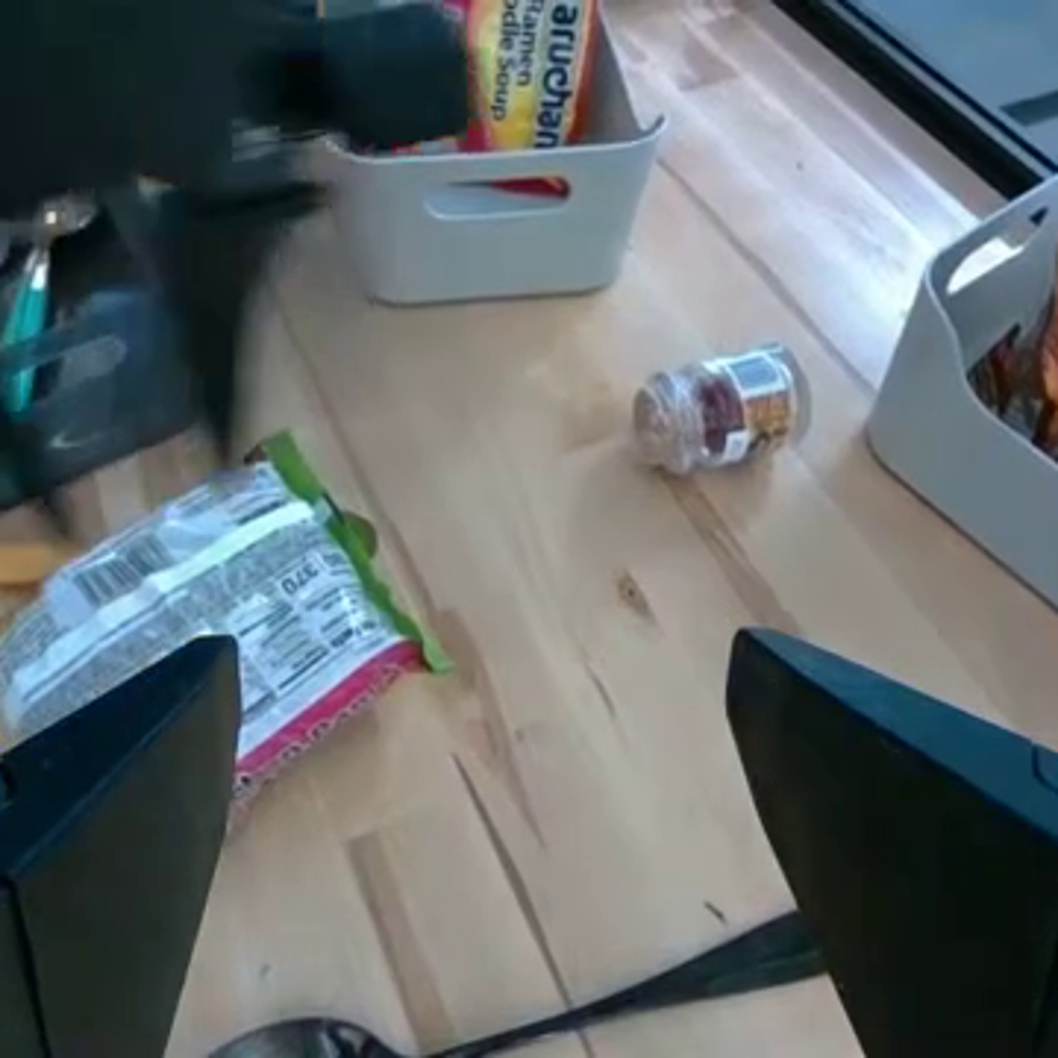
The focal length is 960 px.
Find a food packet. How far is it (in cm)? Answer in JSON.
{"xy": [239, 562], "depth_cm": 30.5}
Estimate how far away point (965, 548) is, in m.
0.354
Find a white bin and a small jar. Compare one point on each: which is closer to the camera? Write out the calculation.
White bin: pixel (451, 239), depth: about 39.6 cm
Small jar: pixel (724, 409), depth: about 35.1 cm
Compare the depths: 35.1 < 39.6
Answer: small jar
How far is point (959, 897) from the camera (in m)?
0.075
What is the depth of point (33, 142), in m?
0.126
